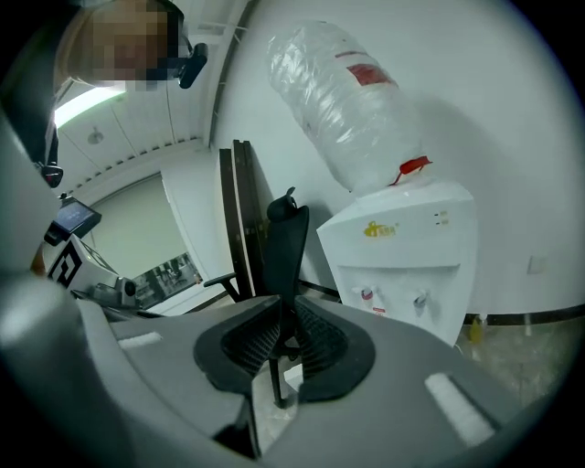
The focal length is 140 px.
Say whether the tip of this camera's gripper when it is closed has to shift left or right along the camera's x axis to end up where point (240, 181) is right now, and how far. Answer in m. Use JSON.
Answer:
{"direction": "left", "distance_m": 0.437}

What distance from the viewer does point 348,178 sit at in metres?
0.287

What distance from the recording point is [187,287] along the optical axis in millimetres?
1919

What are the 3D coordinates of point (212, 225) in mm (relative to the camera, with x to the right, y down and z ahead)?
(-1299, -48, 2087)

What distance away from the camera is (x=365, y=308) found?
30.5 centimetres

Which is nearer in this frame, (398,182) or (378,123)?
(378,123)

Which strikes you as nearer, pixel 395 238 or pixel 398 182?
pixel 395 238

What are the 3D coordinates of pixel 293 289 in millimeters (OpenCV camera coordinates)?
(11, 286, 613)

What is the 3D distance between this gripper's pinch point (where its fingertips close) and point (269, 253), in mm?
851

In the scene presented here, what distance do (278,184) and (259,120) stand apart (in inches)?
23.25

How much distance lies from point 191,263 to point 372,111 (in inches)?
106.43

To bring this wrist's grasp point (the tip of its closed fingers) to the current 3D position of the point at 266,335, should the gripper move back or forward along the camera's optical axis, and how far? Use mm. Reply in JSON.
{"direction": "back", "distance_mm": 27}

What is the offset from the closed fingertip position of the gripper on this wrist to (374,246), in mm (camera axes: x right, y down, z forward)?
(148, -22, 107)

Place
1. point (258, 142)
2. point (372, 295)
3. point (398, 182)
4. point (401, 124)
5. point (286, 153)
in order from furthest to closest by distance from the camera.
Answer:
1. point (258, 142)
2. point (286, 153)
3. point (372, 295)
4. point (398, 182)
5. point (401, 124)

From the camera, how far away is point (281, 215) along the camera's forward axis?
886 mm

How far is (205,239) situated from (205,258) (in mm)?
295

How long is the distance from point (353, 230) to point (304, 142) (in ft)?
2.462

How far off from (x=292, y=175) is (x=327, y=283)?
94.2 cm

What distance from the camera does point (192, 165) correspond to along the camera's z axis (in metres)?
1.993

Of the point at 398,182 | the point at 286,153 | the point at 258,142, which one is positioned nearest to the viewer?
the point at 398,182

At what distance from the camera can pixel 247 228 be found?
112.2 centimetres

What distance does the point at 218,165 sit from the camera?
121.1 cm

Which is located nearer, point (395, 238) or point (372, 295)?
point (395, 238)

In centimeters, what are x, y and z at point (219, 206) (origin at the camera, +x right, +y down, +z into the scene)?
(-72.6, -22.5, 129.6)

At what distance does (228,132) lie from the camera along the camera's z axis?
1.486 meters

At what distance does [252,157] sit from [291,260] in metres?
1.086

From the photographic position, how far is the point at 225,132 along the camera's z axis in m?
1.559
